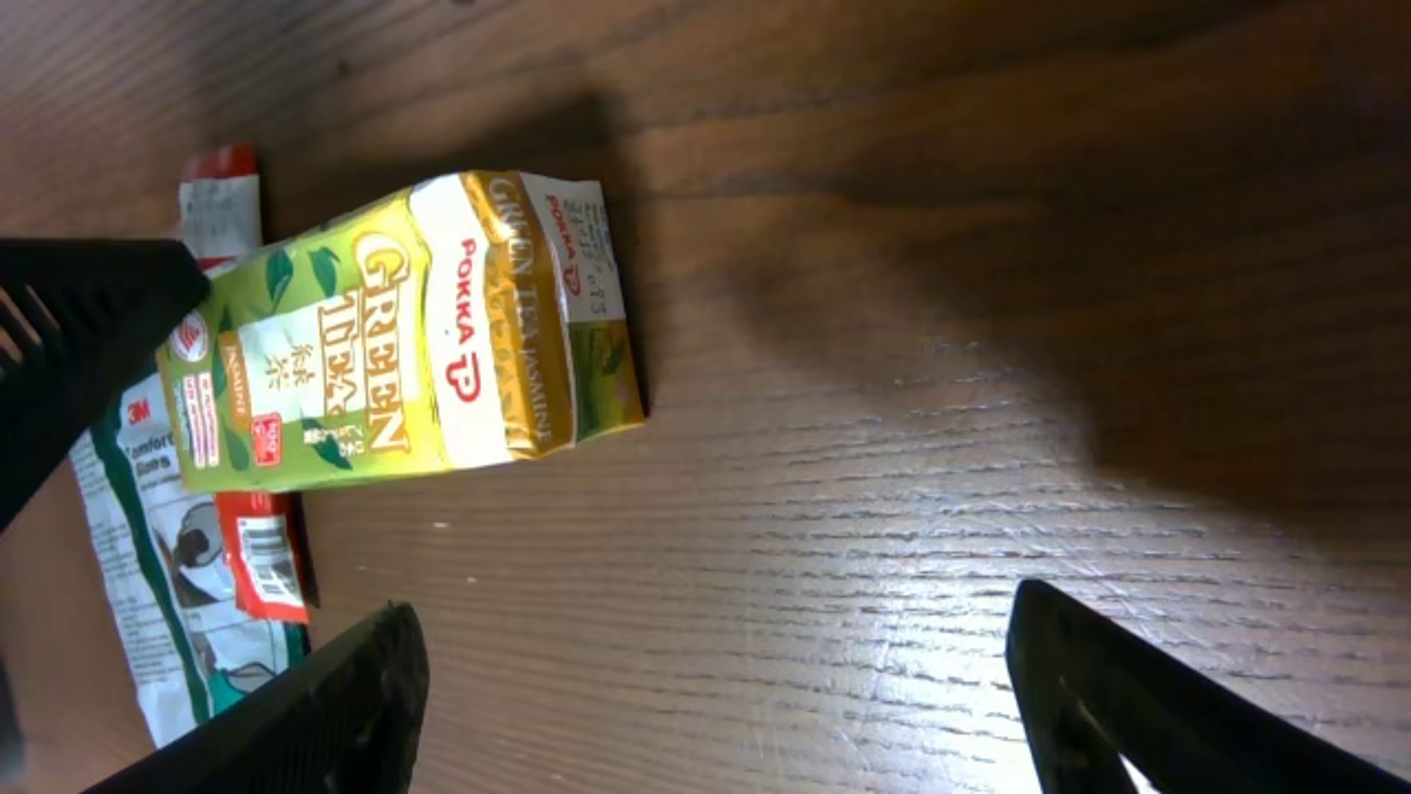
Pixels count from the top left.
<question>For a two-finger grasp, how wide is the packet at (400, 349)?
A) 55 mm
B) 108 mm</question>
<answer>A)</answer>
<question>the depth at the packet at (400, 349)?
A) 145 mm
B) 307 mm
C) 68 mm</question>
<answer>A)</answer>
